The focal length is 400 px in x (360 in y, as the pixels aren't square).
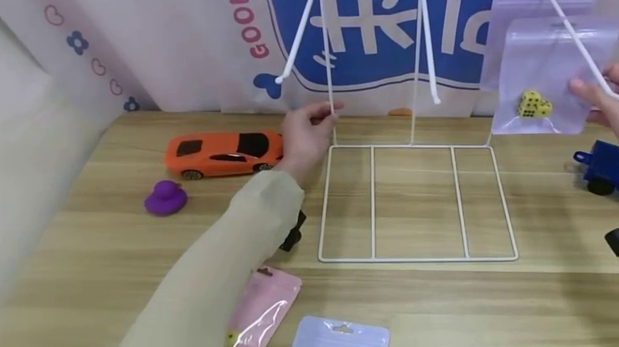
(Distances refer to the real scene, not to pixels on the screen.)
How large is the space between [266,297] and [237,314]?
0.119ft

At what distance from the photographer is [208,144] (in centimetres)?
61.3

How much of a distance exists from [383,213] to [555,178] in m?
0.268

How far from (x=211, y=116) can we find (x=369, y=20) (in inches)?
12.62

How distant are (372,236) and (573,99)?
300mm

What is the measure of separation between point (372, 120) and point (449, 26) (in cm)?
21.5

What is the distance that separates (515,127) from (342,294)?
0.297 m

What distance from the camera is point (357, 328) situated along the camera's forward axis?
45.7 centimetres

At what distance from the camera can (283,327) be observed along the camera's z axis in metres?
0.473

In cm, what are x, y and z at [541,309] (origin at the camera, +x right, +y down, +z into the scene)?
(26.9, 17.9, 43.2)

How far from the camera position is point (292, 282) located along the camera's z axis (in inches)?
19.49

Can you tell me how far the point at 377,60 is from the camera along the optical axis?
545 mm

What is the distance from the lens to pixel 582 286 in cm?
44.0

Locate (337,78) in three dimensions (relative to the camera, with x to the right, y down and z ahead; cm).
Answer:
(4.1, -15.0, 57.6)

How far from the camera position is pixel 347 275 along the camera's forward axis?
0.496 m

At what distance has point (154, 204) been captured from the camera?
1.917 ft

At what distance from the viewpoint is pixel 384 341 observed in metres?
0.447

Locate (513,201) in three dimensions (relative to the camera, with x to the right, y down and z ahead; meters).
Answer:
(0.286, 0.045, 0.528)

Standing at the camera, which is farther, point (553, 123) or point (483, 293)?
point (483, 293)
